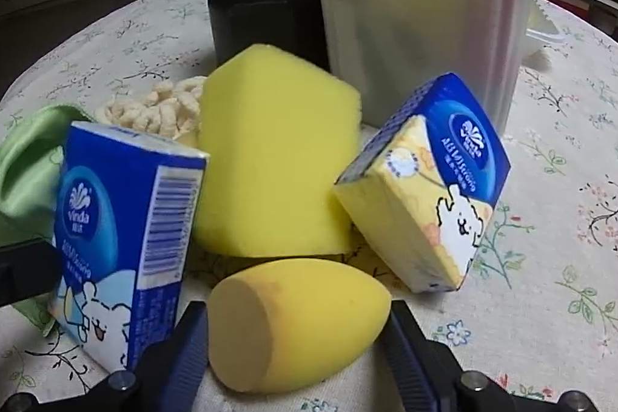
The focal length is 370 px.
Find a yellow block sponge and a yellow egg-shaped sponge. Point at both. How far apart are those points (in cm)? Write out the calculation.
Yellow block sponge: at (277, 152), depth ≈ 10.6 cm
Yellow egg-shaped sponge: at (295, 328), depth ≈ 8.8 cm
Gap across the image ≈ 4.6 cm
Depth gap = 10.6 − 8.8 = 1.8 cm
Straight-line distance = √(gap across the image² + depth gap²) = √(4.6² + 1.8²) = 4.9 cm
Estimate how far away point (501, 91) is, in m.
0.15
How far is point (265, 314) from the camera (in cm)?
8.9
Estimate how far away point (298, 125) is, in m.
0.11
